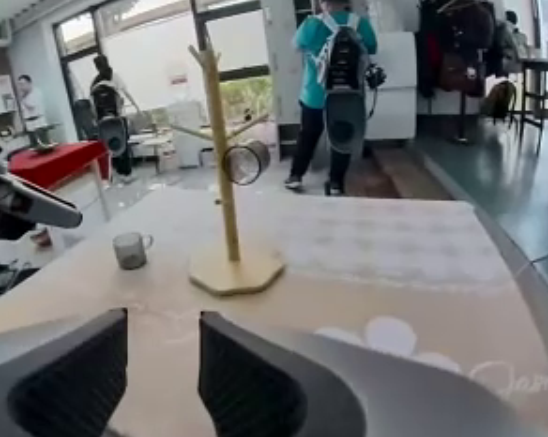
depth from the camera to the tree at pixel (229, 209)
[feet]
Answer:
1.4 ft
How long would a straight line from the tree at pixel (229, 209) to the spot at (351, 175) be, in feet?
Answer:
7.5 ft
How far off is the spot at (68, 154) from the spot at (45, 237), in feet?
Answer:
3.0 ft
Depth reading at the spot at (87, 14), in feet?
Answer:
9.7 ft
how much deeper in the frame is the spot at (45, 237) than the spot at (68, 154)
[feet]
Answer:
1.4 ft
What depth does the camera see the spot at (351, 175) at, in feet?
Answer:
8.4 ft
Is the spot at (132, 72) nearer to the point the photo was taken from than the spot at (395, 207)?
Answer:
No
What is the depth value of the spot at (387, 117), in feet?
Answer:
9.3 ft
